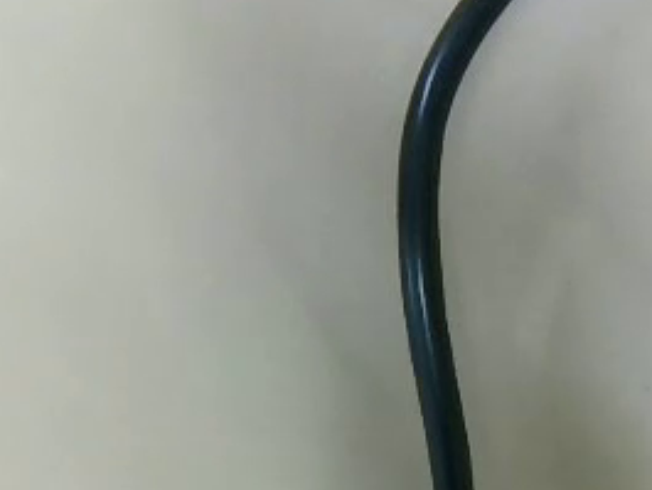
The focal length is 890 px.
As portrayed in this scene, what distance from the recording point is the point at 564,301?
161 mm

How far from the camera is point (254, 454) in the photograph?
17.5 centimetres

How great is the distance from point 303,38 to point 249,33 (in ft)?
0.03

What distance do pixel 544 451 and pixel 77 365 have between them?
9.7 cm

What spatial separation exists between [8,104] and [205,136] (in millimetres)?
44

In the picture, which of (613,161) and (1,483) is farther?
(1,483)

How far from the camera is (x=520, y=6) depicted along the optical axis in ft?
0.51

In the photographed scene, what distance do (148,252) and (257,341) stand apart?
2.8cm

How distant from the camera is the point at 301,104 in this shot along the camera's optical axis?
0.543 feet

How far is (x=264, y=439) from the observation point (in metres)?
0.17

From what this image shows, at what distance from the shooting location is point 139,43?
169 mm

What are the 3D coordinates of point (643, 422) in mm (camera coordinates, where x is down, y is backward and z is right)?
(33, -161, 61)

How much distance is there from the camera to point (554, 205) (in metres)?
0.16

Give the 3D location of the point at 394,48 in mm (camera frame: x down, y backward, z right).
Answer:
(-36, -161, 12)

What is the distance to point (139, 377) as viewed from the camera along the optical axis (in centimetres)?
17.7

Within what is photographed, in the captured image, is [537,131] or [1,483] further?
[1,483]

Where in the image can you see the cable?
(431,230)
